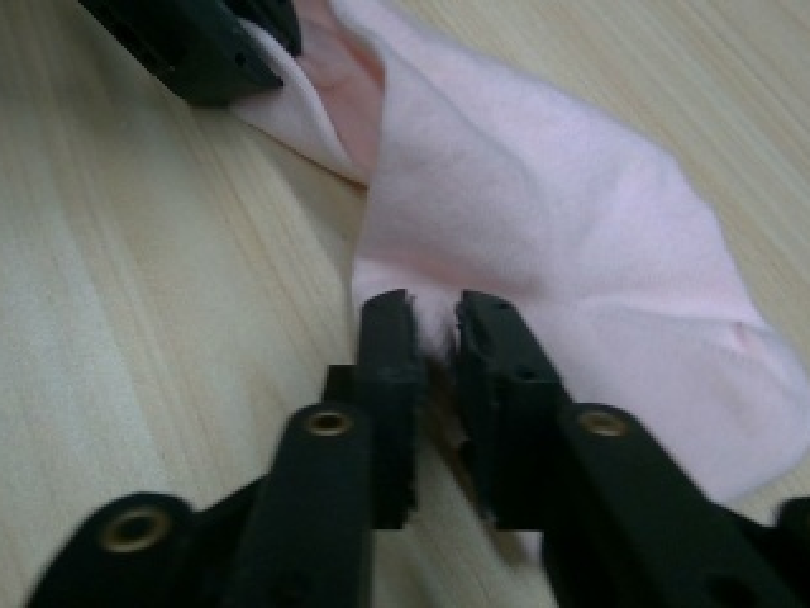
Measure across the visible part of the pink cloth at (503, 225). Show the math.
Real span ≈ 13.5 cm
Endpoints: (255, 98), (809, 383)
Span in pixels = √((809 - 255)² + (383 - 98)²) = 623 px
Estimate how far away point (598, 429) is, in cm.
6.8
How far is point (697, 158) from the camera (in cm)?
14.0
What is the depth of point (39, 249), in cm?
11.8
